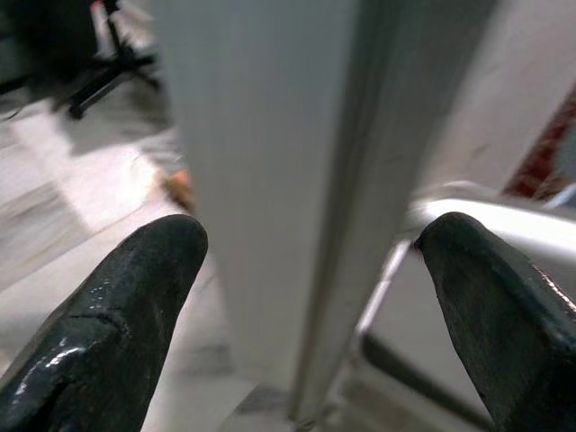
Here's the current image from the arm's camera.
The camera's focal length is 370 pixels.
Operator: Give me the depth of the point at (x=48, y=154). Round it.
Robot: About 48 inches
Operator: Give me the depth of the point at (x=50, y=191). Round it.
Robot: About 44 inches
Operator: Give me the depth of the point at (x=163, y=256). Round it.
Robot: About 3 inches
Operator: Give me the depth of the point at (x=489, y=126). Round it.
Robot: About 31 inches
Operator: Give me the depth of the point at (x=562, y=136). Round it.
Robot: About 27 inches
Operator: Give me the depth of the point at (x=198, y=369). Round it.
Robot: About 31 inches
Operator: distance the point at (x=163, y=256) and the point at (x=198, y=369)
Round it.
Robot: About 31 inches
